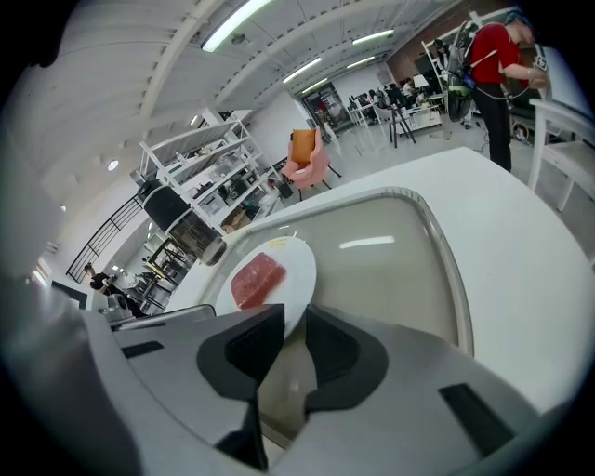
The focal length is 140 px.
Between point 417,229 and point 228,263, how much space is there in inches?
12.40

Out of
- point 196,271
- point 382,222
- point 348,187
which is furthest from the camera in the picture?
point 196,271

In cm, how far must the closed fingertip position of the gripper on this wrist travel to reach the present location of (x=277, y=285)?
3.4

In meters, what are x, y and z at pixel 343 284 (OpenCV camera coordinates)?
(0.041, 0.044, 0.115)

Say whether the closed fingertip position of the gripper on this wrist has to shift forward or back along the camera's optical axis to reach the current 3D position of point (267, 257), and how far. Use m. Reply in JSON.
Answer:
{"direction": "forward", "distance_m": 0.040}

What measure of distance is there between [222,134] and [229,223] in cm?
203.4

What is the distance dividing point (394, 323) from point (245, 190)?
8.979 ft

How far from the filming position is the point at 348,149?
304.8cm

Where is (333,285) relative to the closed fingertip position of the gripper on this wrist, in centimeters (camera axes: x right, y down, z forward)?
(4.0, -0.6, 1.2)

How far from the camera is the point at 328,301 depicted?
0.110 m

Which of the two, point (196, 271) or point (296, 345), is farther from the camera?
point (196, 271)

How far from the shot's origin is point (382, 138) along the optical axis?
8.071 feet

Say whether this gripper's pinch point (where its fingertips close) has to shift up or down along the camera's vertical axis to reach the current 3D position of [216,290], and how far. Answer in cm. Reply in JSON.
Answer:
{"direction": "down", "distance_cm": 5.1}

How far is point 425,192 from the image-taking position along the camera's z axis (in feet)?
0.422

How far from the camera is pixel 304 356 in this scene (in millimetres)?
86

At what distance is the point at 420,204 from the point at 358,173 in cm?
218.6

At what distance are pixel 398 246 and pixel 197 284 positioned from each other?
417 millimetres

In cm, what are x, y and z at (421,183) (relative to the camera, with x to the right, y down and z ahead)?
(16.2, -6.5, 14.1)

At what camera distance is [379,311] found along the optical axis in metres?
0.082

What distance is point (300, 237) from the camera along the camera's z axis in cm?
20.1

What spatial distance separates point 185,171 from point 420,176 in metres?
2.163

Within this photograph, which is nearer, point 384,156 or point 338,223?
point 338,223

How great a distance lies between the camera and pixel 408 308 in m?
0.072

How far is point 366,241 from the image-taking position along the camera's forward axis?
0.133 metres

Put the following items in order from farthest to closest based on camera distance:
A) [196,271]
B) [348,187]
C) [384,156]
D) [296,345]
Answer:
[384,156] > [196,271] > [348,187] > [296,345]

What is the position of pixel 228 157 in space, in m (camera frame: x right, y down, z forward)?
(-1.076, -1.197, 1.923)

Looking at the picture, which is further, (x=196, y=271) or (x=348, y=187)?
(x=196, y=271)
